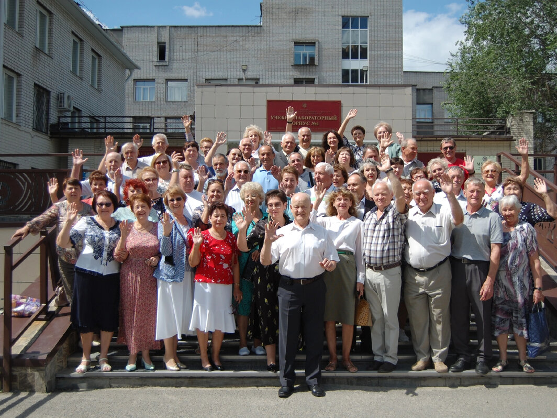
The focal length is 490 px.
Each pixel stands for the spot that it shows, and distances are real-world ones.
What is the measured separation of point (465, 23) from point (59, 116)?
17290 millimetres

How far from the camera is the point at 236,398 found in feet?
14.9

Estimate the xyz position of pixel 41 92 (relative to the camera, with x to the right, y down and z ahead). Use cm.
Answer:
(-829, -406, 1726)

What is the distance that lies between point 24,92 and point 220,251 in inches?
553

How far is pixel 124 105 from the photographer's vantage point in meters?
23.9

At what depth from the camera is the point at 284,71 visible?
2812 centimetres

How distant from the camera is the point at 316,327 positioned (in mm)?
4547

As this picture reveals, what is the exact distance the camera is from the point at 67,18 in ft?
60.0

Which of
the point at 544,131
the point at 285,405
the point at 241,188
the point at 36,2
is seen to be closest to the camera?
the point at 285,405

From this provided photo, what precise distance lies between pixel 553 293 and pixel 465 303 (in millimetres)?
1706

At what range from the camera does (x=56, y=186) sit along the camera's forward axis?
5.69 m

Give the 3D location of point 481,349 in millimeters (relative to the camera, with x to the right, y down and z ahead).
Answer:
(2011, 1384, 4822)

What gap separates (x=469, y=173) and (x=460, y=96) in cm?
1664

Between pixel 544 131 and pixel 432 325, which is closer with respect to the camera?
pixel 432 325

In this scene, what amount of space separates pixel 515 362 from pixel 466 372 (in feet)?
2.20

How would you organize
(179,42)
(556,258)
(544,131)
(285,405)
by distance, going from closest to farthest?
(285,405) → (556,258) → (544,131) → (179,42)

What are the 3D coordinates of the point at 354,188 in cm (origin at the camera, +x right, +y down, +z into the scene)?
(83, -22, 535)

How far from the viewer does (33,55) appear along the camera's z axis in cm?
1628

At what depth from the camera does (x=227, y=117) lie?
40.5 feet

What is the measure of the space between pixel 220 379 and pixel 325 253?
1634 mm

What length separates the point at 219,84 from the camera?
1241 centimetres

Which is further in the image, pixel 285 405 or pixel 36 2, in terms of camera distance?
pixel 36 2

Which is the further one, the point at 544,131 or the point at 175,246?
the point at 544,131
